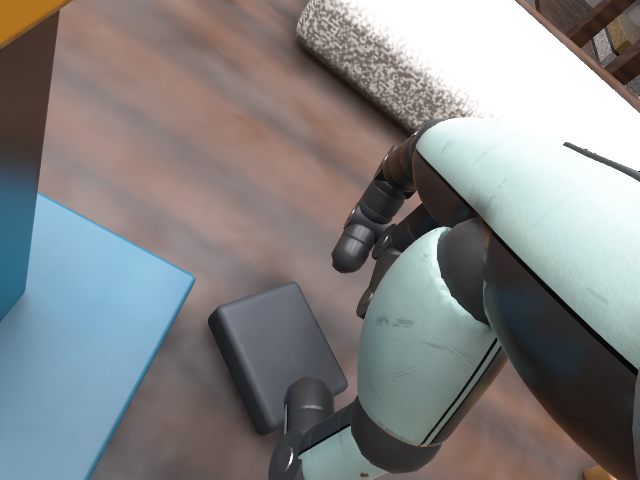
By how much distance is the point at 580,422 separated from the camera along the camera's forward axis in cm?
6.4

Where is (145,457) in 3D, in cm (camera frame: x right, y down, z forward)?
(-5.7, 7.1, 15.4)

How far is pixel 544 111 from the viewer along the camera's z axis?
34.8cm

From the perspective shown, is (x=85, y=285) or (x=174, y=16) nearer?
(x=85, y=285)

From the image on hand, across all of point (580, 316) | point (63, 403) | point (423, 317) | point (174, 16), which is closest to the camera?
point (580, 316)

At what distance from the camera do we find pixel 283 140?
0.864 ft

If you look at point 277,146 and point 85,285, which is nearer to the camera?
point 85,285

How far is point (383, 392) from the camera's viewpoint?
100 mm

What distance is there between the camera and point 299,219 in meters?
0.240

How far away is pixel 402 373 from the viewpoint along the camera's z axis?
95mm

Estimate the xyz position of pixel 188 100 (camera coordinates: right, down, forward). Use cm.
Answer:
(-6.7, -7.1, 24.2)

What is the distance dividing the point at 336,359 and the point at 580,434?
0.438 ft

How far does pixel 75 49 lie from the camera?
0.725 ft

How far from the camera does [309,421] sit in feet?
0.448

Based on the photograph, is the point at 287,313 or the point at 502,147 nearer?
the point at 502,147

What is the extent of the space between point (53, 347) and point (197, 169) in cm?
10.9

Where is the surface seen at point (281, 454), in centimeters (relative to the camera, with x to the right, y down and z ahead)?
(-1.1, 6.0, 13.2)

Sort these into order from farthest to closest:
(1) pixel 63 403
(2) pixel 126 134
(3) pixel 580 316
1. (2) pixel 126 134
2. (1) pixel 63 403
3. (3) pixel 580 316

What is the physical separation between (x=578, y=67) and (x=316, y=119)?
310mm

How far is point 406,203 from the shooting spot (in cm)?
29.3

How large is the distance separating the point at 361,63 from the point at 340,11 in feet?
0.110

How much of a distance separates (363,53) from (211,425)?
23.5 centimetres

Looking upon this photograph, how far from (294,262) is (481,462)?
12.9 centimetres
